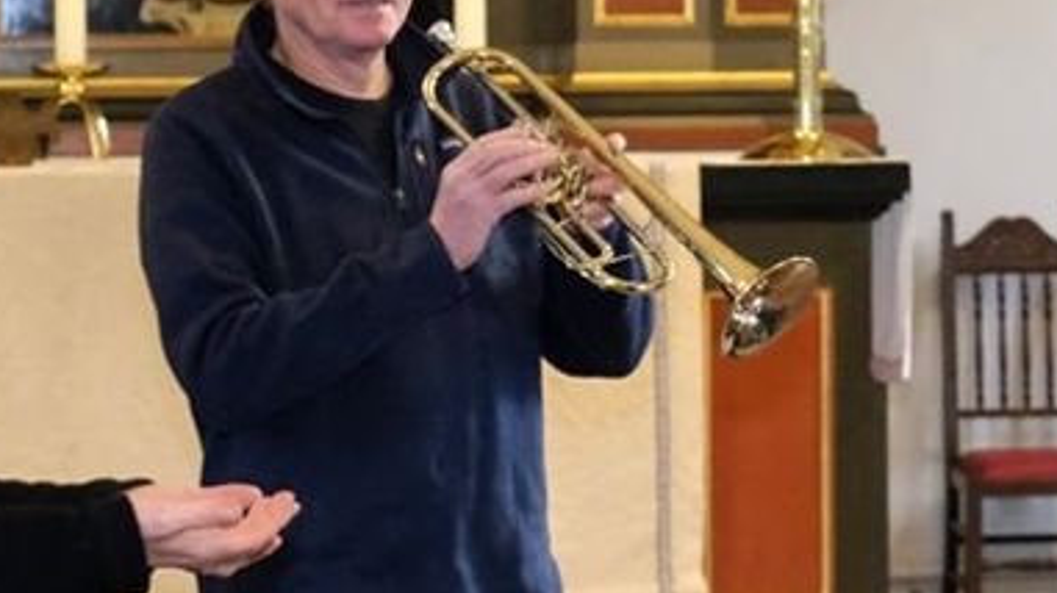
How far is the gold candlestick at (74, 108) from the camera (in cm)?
615.8
